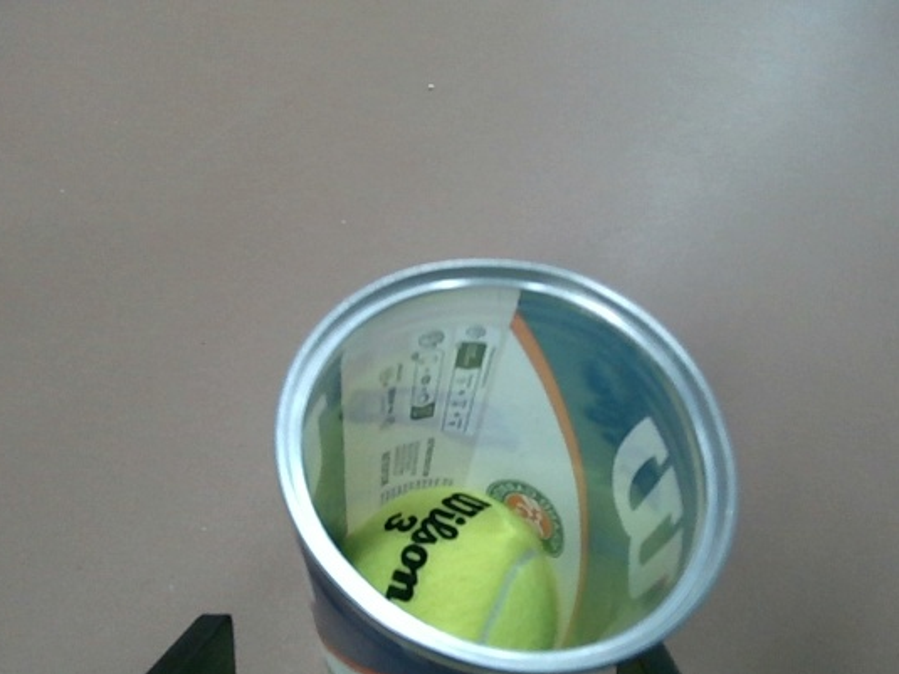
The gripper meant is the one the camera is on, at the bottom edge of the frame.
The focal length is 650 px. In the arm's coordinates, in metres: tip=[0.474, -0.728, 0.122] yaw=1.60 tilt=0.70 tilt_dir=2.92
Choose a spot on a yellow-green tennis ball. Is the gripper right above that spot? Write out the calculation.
Yellow-green tennis ball: at (459, 573)
Going straight down, the gripper lands at: (426, 656)
Error right in the image ≈ 0.007 m
Error up in the image ≈ 0.019 m
Image right, in the arm's axes = (cos(yaw), sin(yaw)) = (cos(1.60), sin(1.60)) = (-0.029, 1.000)
Image up, in the arm's axes = (-sin(yaw), cos(yaw)) = (-1.000, -0.029)
Move = error right × image right + error up × image up = 0.007 × (-0.029, 1.000) + 0.019 × (-1.000, -0.029) = (-0.019, 0.006) m
New position = tip + move = (0.474, -0.728) + (-0.019, 0.006) = (0.455, -0.722) m
Length of the move = √((-0.019)² + 0.006²) = 0.01992 m
Lined up (within 0.02 m)? 0.01992 < 0.02, so yes
